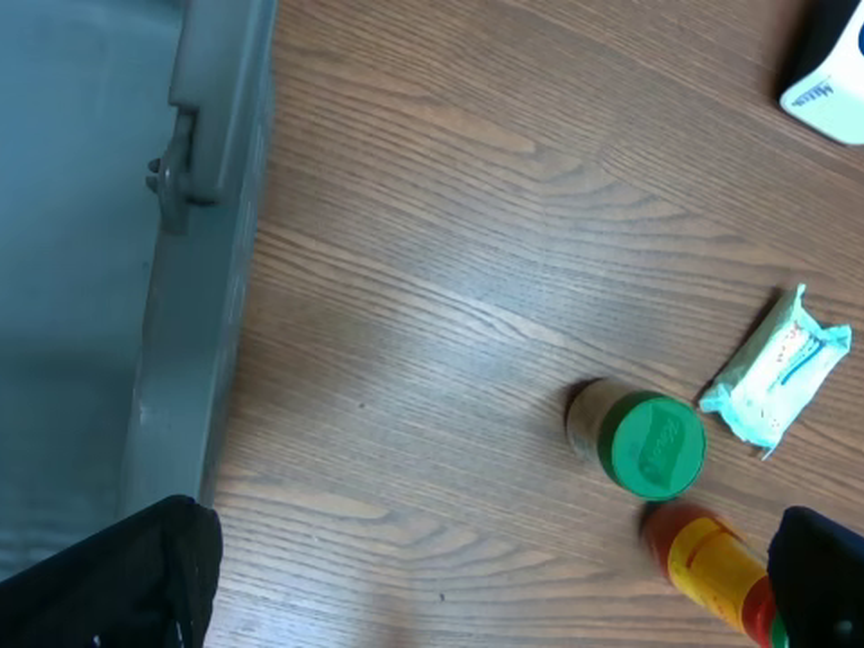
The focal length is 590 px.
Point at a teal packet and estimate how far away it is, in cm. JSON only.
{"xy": [769, 380], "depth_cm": 44.2}
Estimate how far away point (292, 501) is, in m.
0.401
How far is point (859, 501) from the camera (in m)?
0.502
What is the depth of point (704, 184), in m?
0.457
